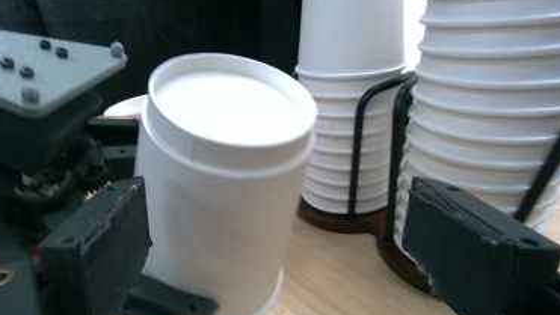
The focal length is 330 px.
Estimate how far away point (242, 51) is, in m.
1.41
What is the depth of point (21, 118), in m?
0.12
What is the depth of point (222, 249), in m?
0.12
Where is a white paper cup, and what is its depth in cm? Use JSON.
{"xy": [222, 160], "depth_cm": 10.2}
